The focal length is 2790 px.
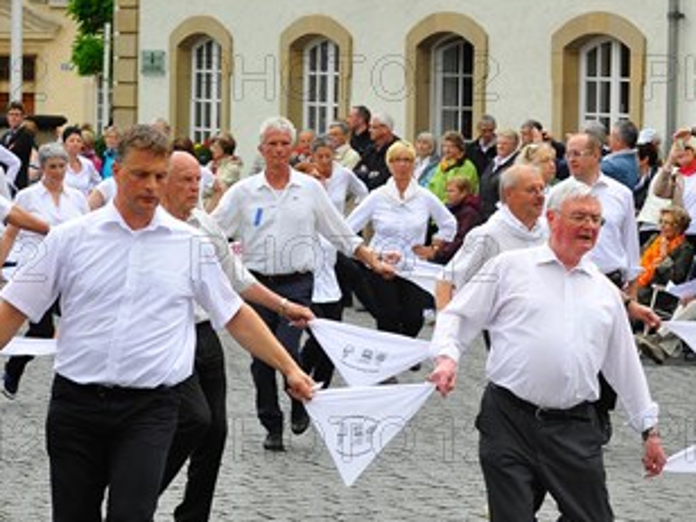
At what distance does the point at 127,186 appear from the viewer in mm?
9770

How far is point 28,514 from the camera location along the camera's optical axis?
13930 mm

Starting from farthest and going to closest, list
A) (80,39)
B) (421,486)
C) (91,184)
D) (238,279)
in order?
1. (80,39)
2. (91,184)
3. (421,486)
4. (238,279)

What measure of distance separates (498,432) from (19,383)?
9.72 metres

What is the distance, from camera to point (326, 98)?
1461 inches

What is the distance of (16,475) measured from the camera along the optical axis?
1538cm

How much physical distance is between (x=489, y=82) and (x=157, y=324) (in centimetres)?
2412

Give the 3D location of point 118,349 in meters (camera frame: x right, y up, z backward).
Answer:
(-0.79, -0.30, -9.65)

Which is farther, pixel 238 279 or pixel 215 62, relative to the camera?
pixel 215 62

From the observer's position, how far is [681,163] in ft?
80.0

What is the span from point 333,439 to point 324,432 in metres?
0.06

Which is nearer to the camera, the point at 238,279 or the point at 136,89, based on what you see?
the point at 238,279

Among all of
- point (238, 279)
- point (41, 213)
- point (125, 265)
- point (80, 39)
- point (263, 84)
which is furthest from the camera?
point (80, 39)

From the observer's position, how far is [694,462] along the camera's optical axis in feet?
36.8

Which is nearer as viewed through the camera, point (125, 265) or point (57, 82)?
point (125, 265)

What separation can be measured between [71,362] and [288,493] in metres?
5.23

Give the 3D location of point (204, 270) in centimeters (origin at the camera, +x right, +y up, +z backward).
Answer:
(-51, -3, -992)

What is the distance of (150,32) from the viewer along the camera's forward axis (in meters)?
40.4

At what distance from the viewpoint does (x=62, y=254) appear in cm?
977

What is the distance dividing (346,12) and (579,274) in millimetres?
25567

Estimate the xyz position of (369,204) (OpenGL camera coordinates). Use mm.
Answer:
(160, 421, -20796)

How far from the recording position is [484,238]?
1288cm

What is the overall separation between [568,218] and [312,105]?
27.0 m
